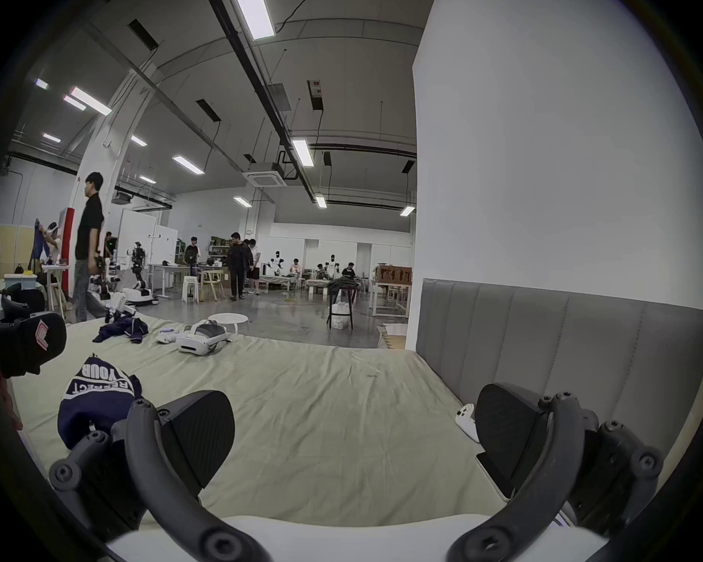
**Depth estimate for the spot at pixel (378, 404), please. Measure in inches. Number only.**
22.1

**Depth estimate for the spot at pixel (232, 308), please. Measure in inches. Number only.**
150.4

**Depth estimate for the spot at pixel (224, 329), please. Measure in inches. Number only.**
36.4

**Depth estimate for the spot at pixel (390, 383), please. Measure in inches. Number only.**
27.6

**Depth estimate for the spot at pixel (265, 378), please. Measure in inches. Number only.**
25.3

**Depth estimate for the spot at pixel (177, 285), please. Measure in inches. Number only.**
196.9

